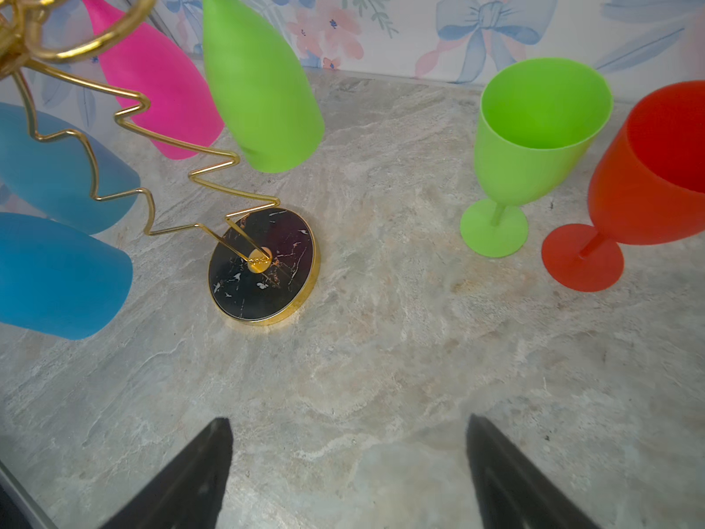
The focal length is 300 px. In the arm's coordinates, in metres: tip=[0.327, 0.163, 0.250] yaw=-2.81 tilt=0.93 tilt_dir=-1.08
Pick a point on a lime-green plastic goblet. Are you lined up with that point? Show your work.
Lime-green plastic goblet: pixel (546, 102)
Going straight down, the gripper lands at: (394, 421)
Error right in the picture ≈ 0.148 m
Error up in the picture ≈ 0.218 m
Picture right, in the arm's axes = (cos(yaw), sin(yaw)) = (cos(-2.81), sin(-2.81)) = (-0.946, -0.326)
Picture up, in the arm's axes = (-sin(yaw), cos(yaw)) = (0.326, -0.946)
Move = error right × picture right + error up × picture up = 0.148 × (-0.946, -0.326) + 0.218 × (0.326, -0.946) = (-0.069, -0.254) m
New position = tip + move = (0.327, 0.163) + (-0.069, -0.254) = (0.258, -0.091) m
Length of the move = √((-0.069)² + (-0.254)²) = 0.263 m
Lined up (within 0.02 m)? 0.263 ≥ 0.02, so no
